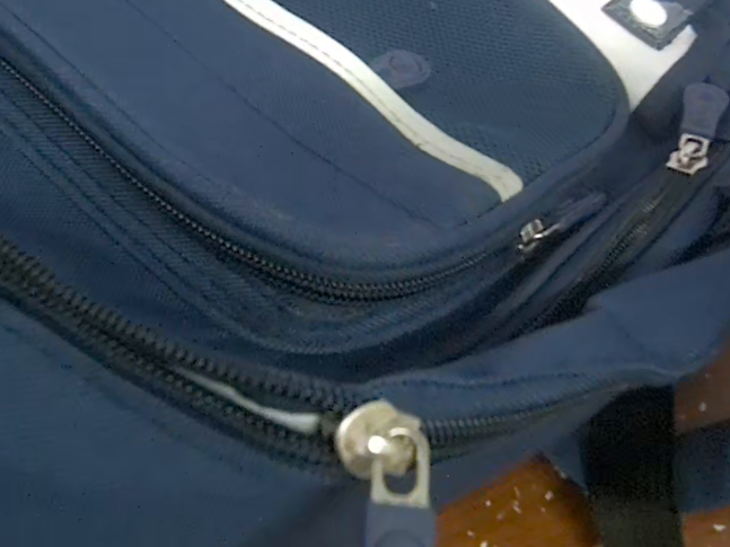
Question: Judging by depth only, is point column 458, row 178 nearer to the viewer than point column 320, row 462? (Y/N)
Answer: N

Question: Along the viewing direction, how far away is point column 19, row 168? (Unit: centimetres)
Answer: The depth is 14.7 cm.

Question: Point column 217, row 310 is less than 9 cm from camera, true? (Y/N)
Answer: N

Question: Is point column 161, row 496 further back in the scene than point column 129, row 27? (Y/N)
Answer: N

Question: Using depth, how far is point column 458, row 178 from point column 217, row 310? (Unit: centimetres)
Answer: Roughly 6.0 cm.

Question: Depth reading at point column 196, row 179? (Unit: centimetres)
Answer: It's 14.5 cm away.

